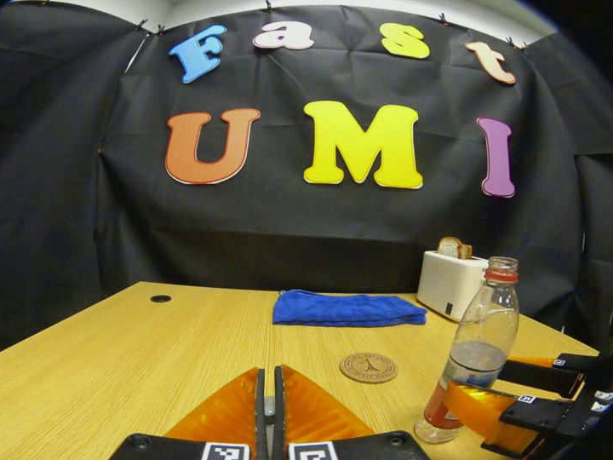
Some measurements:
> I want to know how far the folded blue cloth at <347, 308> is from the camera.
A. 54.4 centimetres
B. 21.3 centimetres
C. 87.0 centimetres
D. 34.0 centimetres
A
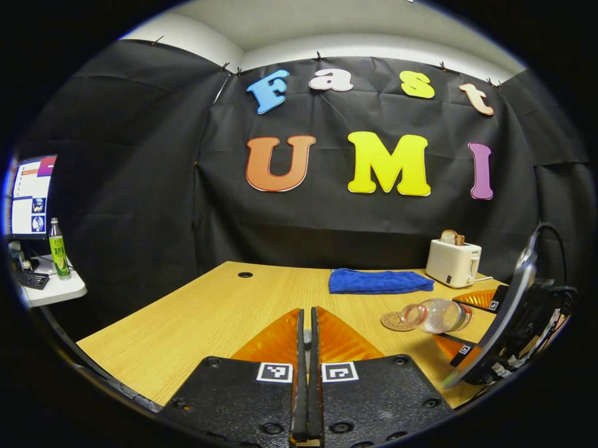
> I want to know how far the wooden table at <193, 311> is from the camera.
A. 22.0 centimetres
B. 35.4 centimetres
B
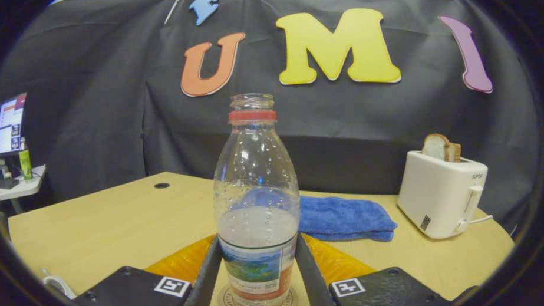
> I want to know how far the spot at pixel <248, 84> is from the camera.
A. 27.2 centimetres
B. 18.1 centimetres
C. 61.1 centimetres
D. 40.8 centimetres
C
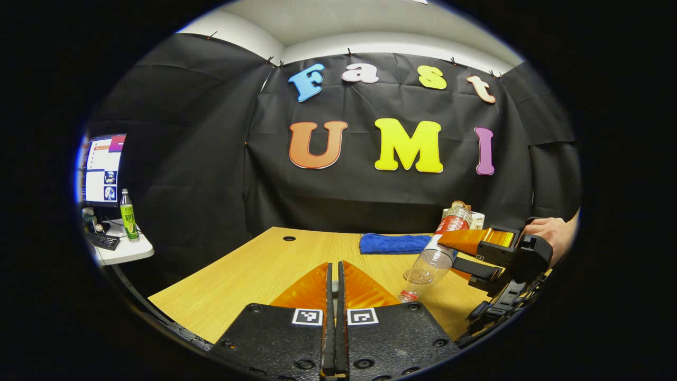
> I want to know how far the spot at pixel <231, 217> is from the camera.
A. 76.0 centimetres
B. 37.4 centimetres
A
